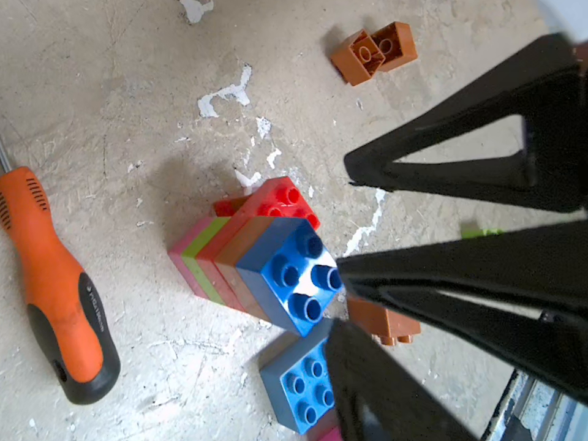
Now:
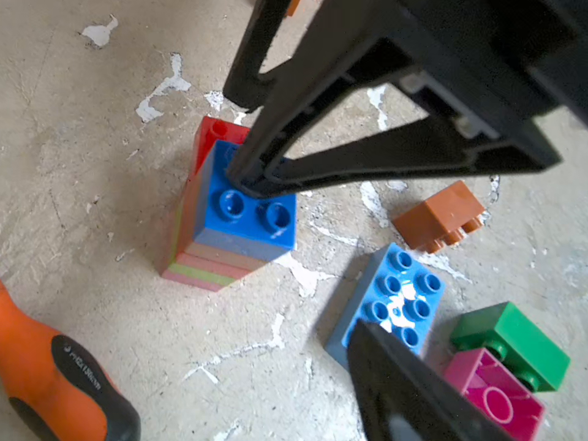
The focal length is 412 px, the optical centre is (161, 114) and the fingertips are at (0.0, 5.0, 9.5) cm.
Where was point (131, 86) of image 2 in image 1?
[202, 76]
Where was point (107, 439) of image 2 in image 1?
[99, 374]
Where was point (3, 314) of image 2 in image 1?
[45, 233]
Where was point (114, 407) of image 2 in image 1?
[109, 351]
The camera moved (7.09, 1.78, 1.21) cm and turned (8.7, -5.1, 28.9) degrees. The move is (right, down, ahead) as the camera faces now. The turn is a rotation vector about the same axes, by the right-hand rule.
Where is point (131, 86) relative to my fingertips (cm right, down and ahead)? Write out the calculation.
In image 1: (202, 76)
Lens distortion: small
Corrected for the turn = (202, 76) rotated by (-8.7, 5.1, -28.9) degrees = (229, 112)
Disparity in x = 229 − 131 = 98 px
Pixels from centre = 229 − 161 = 68 px
Depth = (focal length × move right − pixels from centre × move ahead) ÷ disparity = (412 × 7.09 − 68 × 1.21) ÷ 98 = (2921.08 − 82.28) ÷ 98 = 2838.8 ÷ 98 = 29.0 cm
Right of the camera ≈ -2.1 cm
Down from the camera ≈ -1.8 cm
From the fingertips = (right, down, depth) − fingertips = (-2.1, -1.8, 29.0) − (0.0, 5.0, 9.5) = (-2.1, -6.8, 19.5) cm
Between the fingers? no
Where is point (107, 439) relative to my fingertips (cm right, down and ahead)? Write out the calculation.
In image 1: (99, 374)
Lens distortion: small
Corrected for the turn = (99, 374) rotated by (-8.7, 5.1, -28.9) degrees = (296, 459)
Disparity in x = 296 − 107 = 189 px
Pixels from centre = 296 − 161 = 135 px
Depth = (focal length × move right − pixels from centre × move ahead) ÷ disparity = (412 × 7.09 − 135 × 1.21) ÷ 189 = (2921.08 − 163.35) ÷ 189 = 2757.73 ÷ 189 = 14.6 cm
Right of the camera ≈ -1.9 cm
Down from the camera ≈ 10.8 cm
From the fingertips = (right, down, depth) − fingertips = (-1.9, 10.8, 14.6) − (0.0, 5.0, 9.5) = (-1.9, 5.8, 5.1) cm
Between the fingers? no
